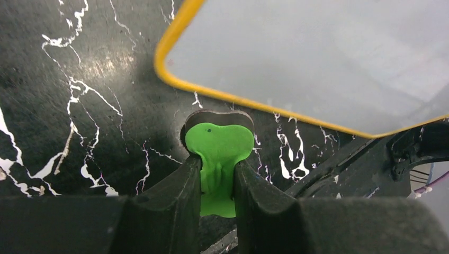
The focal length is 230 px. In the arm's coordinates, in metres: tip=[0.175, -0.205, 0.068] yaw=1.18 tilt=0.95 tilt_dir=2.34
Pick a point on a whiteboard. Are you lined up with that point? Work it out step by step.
Whiteboard: pixel (337, 63)
Going straight down, the gripper lands at: (185, 147)
Error right in the image ~ 0.082 m
Error up in the image ~ 0.064 m
Image right, in the arm's axes = (cos(yaw), sin(yaw)) = (cos(1.18), sin(1.18)) = (0.381, 0.925)
Image up, in the arm's axes = (-sin(yaw), cos(yaw)) = (-0.925, 0.381)
Move = error right * image right + error up * image up = 0.082 * (0.381, 0.925) + 0.064 * (-0.925, 0.381) = (-0.028, 0.100) m
Target = tip + move = (0.175, -0.205) + (-0.028, 0.100) = (0.147, -0.105) m
Distance to move = sqrt((-0.028)**2 + 0.100**2) = 0.104 m
Lined up (within 0.02 m)? 0.104 >= 0.02, so no
